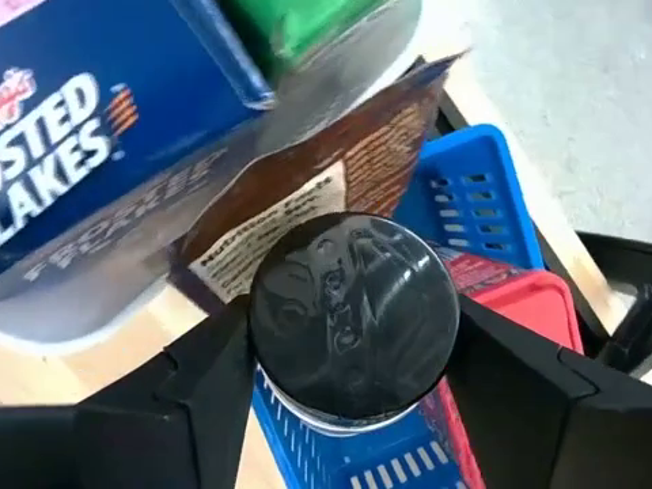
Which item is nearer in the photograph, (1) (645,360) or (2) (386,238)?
(2) (386,238)

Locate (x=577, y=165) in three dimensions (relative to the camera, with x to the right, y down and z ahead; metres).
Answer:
(0.654, -0.206, 1.151)

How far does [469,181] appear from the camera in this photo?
0.577 ft

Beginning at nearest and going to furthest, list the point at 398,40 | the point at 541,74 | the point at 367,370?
1. the point at 367,370
2. the point at 398,40
3. the point at 541,74

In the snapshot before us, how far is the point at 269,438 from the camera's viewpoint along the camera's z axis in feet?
0.490

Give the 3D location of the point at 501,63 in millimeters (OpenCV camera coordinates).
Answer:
(432, -446, 1085)

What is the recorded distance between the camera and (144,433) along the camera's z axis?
0.159 ft

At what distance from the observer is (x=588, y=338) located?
21.9 cm

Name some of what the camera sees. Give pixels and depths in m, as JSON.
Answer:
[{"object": "red packet", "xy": [522, 306], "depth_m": 0.120}, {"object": "blue bin", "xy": [480, 204], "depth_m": 0.176}]

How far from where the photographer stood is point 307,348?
0.085 m

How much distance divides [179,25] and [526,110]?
1206mm

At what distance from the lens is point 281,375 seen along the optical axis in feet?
0.275

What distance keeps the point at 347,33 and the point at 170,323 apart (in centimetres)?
15.4

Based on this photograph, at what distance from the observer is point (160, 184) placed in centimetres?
8.2

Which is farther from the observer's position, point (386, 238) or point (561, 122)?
point (561, 122)

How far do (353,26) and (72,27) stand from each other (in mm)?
49

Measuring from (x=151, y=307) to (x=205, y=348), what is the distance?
0.133m

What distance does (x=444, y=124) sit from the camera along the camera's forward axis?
0.669 ft
